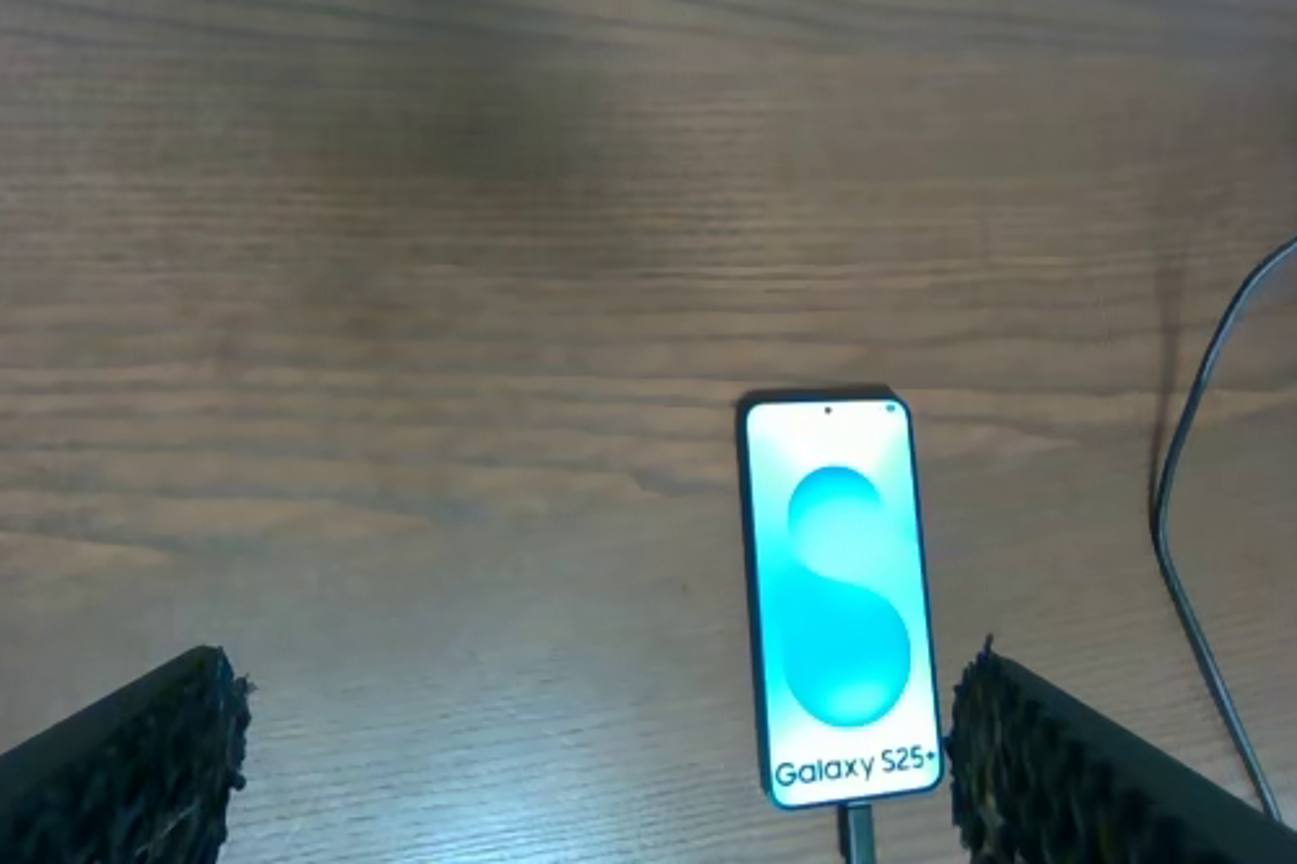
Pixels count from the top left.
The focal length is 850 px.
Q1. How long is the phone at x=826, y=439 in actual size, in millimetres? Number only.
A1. 159

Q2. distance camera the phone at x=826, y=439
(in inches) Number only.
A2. 13.4

